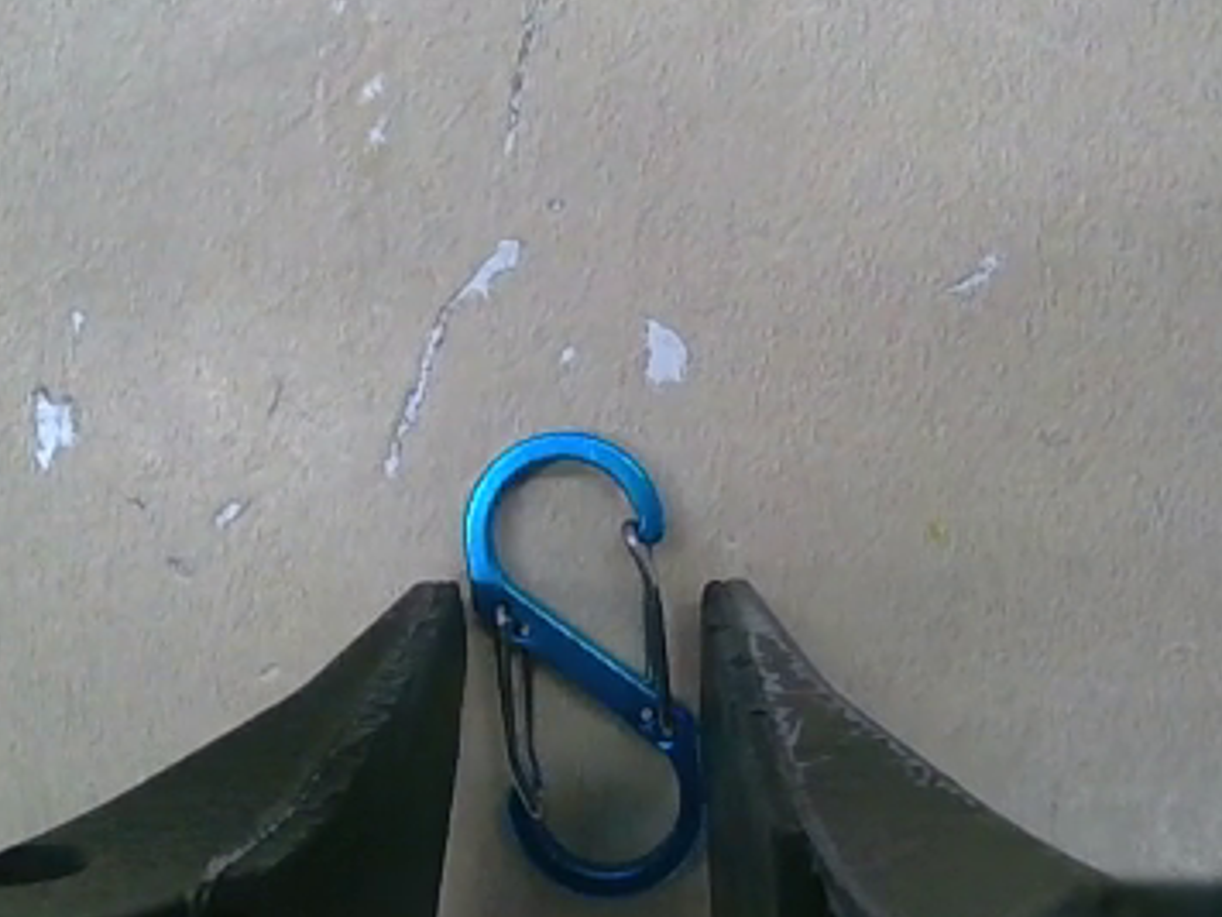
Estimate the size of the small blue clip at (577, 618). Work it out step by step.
True size ~ 5.3 cm
Edges: (550, 434), (618, 896)
Apparent size = sqrt((618 - 550)**2 + (896 - 434)**2) = 467 px
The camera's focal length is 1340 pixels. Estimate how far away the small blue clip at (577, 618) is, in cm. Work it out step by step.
Depth = focal length * true size / apparent size = 1340 * 5.3 / 467 = 15.2 cm
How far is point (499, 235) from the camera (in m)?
0.15
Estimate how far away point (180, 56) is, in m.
0.15
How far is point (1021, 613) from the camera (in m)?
0.15
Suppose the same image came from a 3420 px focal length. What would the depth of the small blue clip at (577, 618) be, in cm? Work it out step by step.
Depth = focal length * true size / apparent size = 3420 * 5.3 / 467 = 38.8 cm
